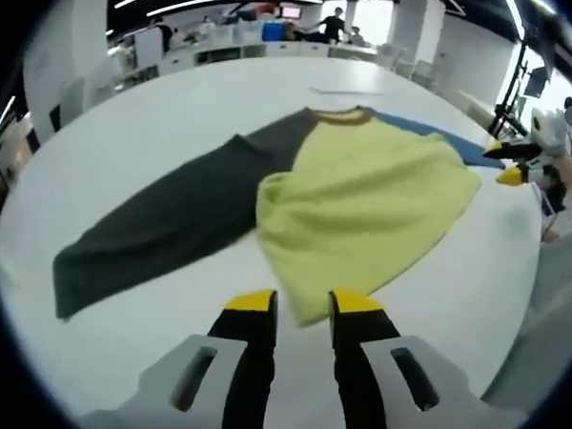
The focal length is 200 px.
Question: depth from camera for the white tabletop near (159, 106)
Use inches.
Answer: 14.5 in

Question: what is distance of the dark grey sleeve near (169, 220) to the camera
Use inches.
Answer: 6.7 in

Question: What's the distance to the spot at pixel (434, 256) from the camera position (inches)?
Answer: 6.0 in

Question: What's the depth to the spot at pixel (199, 117) (inches)?
Answer: 12.2 in

Question: From the camera's point of view, is the spot at pixel (313, 102) or the spot at pixel (187, 142) farther away?
Answer: the spot at pixel (313, 102)

Question: Next, the distance between the white tabletop near (159, 106) and the dark grey sleeve near (169, 220). Use inches.
Answer: 15.2 in

